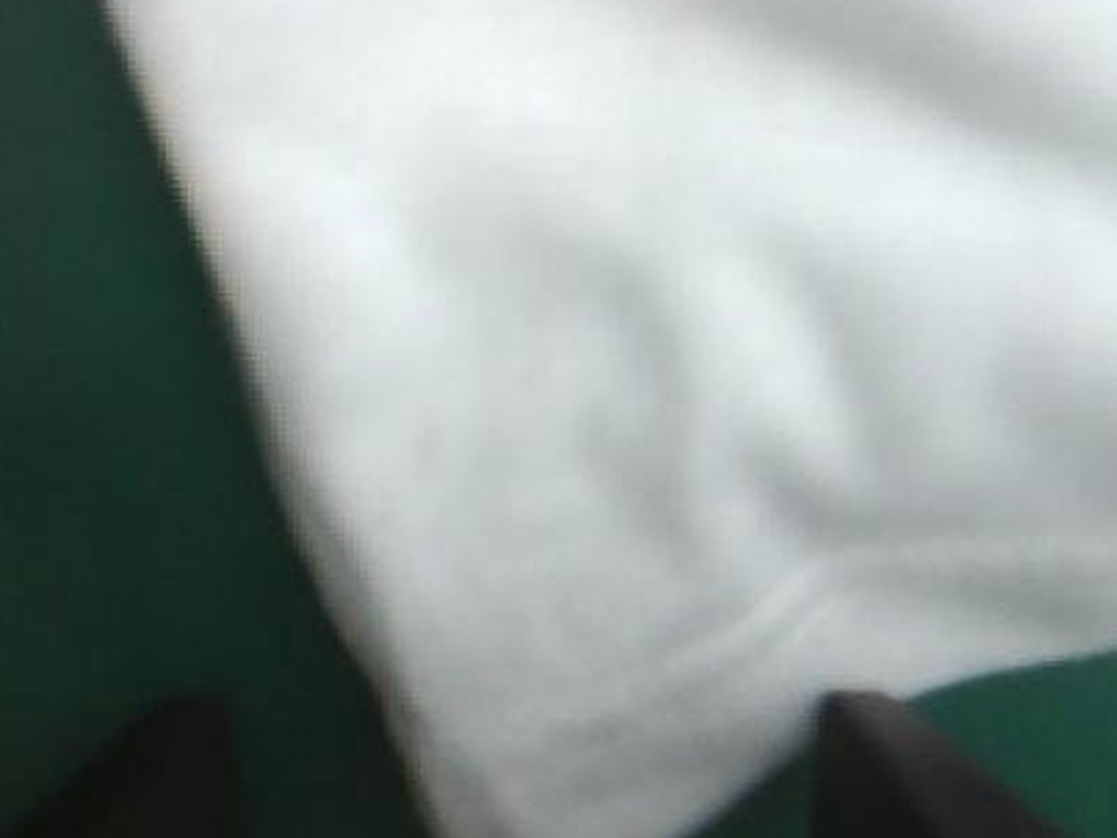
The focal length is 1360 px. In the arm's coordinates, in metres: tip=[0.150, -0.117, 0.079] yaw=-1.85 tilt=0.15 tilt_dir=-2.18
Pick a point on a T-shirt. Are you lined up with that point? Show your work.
T-shirt: pixel (756, 241)
Going straight down, the gripper lands at: (537, 771)
Error right in the picture: about 0.018 m
Error up in the picture: about 0.047 m
Picture right, in the arm's axes = (cos(yaw), sin(yaw)) = (cos(-1.85), sin(-1.85)) = (-0.276, -0.961)
Picture up, in the arm's axes = (-sin(yaw), cos(yaw)) = (0.961, -0.276)
Move = error right * picture right + error up * picture up = 0.018 * (-0.276, -0.961) + 0.047 * (0.961, -0.276) = (0.040, -0.030) m
Goal = tip + move = (0.150, -0.117) + (0.040, -0.030) = (0.190, -0.147) m
Length of the move = sqrt(0.040^2 + (-0.030)^2) = 0.050 m
Lined up (within 0.02 m)? 0.050 >= 0.02, so no
